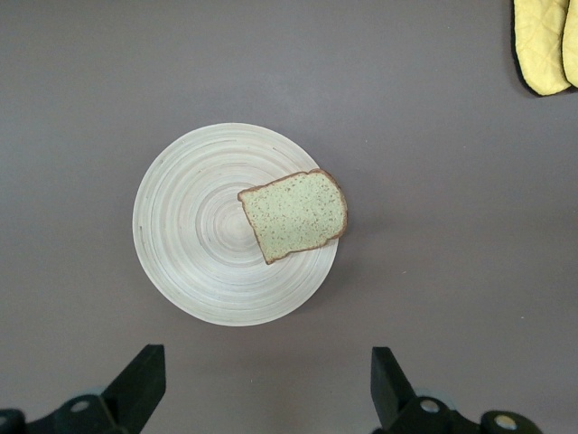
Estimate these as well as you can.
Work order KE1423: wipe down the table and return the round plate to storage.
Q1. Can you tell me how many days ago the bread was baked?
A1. No, the photo can't show that.

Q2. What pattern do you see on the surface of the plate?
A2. Concentric rings

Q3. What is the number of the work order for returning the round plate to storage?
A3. KE1423

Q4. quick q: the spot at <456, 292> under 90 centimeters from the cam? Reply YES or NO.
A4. YES

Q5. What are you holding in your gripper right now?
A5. Nothing

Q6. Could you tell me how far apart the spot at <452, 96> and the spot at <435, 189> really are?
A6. Roughly 13.5 centimeters

